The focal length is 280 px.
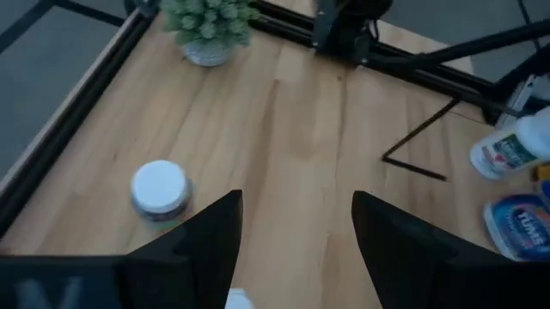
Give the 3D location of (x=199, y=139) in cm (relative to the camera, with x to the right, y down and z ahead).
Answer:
(-11.9, -2.7, 43.2)

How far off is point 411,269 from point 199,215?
0.193 ft

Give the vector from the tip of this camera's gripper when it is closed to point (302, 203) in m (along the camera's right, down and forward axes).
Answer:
(0.028, 0.052, 0.314)

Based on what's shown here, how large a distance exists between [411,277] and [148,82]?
1.584 ft

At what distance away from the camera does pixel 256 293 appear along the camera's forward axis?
1.156ft

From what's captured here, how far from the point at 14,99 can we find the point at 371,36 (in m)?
1.565

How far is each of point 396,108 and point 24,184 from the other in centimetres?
61.3

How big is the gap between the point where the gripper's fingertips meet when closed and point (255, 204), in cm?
30.3

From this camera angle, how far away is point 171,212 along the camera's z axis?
27.8 centimetres

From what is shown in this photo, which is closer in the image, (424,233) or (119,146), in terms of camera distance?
(424,233)

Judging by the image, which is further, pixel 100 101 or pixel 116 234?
pixel 100 101

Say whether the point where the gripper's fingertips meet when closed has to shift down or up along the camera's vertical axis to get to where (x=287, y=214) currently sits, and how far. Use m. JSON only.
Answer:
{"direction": "down", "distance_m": 0.065}

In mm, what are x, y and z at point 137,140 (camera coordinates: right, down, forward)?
(-205, -25, 407)

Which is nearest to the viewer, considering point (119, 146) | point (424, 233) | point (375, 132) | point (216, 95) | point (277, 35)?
point (424, 233)

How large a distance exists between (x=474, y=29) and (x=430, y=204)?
9.231 feet

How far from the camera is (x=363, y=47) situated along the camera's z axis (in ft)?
1.912

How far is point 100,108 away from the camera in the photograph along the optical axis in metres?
0.417

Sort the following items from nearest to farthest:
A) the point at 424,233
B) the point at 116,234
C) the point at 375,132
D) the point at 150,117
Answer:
the point at 424,233 < the point at 116,234 < the point at 150,117 < the point at 375,132

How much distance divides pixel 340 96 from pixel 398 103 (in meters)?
0.132

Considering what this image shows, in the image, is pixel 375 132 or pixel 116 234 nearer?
pixel 116 234

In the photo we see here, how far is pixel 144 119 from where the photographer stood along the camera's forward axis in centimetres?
42.5

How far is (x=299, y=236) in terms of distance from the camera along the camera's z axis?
39.9 centimetres

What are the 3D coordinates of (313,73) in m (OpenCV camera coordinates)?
(0.073, -0.168, 0.559)

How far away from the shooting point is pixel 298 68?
555 millimetres

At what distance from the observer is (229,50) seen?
0.461 m

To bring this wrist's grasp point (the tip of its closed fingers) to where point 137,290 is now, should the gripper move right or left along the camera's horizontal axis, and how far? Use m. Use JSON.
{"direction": "left", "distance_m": 0.029}

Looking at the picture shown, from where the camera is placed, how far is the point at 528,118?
0.926ft
